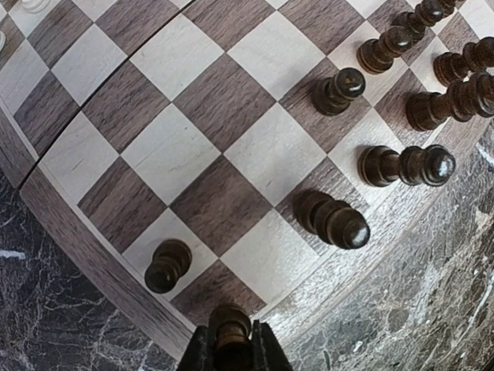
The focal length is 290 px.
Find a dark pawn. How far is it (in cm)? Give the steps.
Location: (172, 257)
Edges: (152, 259), (183, 274)
Apparent span = √((183 − 152)² + (274 − 259)²) = 34 px
Physical span ≈ 1.2 cm
Distance = focal length × physical span ÷ apparent span = 290 × 1.2 ÷ 34 = 10.2 cm
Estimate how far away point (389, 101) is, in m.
0.113
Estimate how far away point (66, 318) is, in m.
0.148
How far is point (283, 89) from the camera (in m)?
0.114
